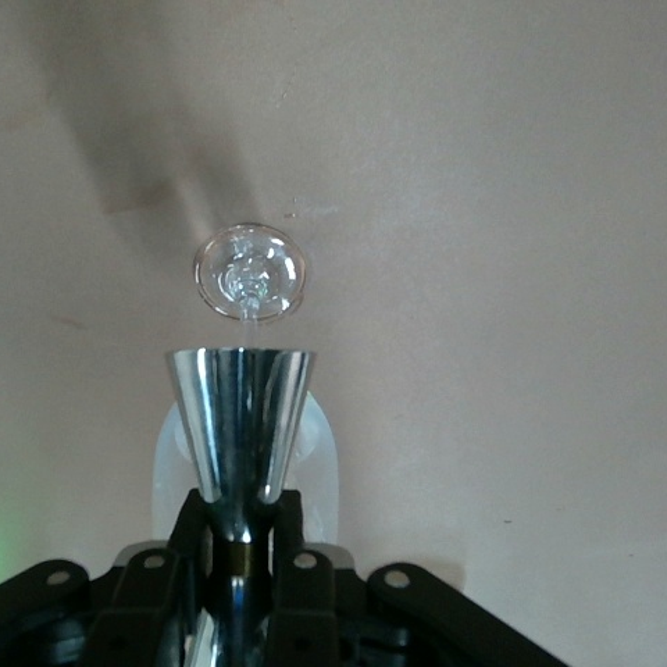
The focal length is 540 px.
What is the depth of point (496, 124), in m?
0.280
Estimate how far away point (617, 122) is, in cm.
28.0
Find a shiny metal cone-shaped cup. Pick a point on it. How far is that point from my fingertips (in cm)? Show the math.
Where the fingertips would meet: at (243, 543), depth ≈ 16.4 cm
Shiny metal cone-shaped cup: at (239, 395), depth ≈ 12.6 cm
Ahead = object depth − fingertip depth = 12.6 − 16.4 = -3.8 cm
Right of the fingertips ≈ 0.2 cm
Down from the fingertips ≈ -4.9 cm
Total distance = √(ahead² + right² + down²) = √((-3.8)² + 0.2² + (-4.9)²) = 6.2 cm
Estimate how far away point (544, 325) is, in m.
0.370
